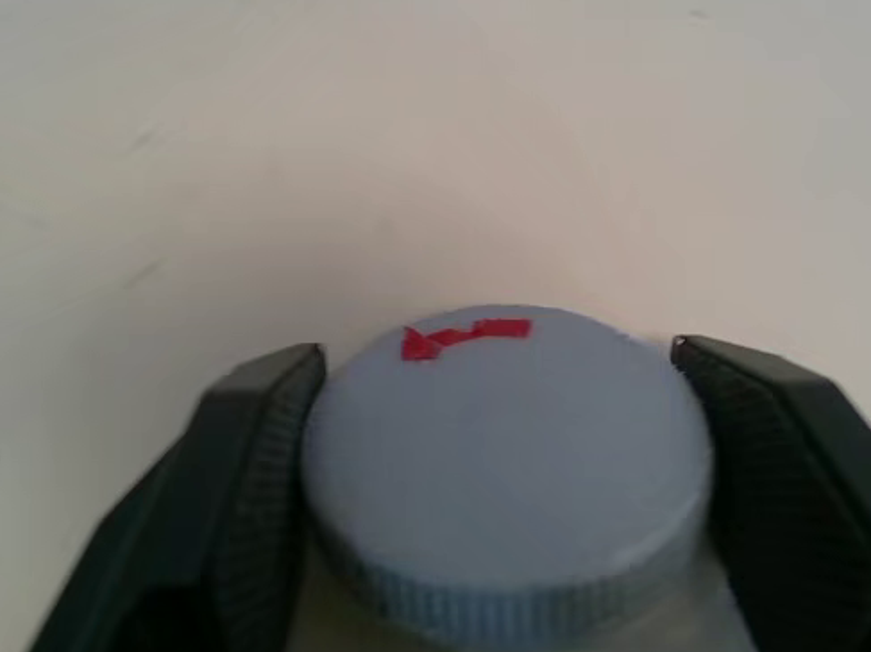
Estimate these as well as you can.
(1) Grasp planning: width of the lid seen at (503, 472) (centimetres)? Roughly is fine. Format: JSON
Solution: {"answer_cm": 4}
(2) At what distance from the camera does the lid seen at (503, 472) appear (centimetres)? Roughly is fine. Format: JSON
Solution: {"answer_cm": 8}
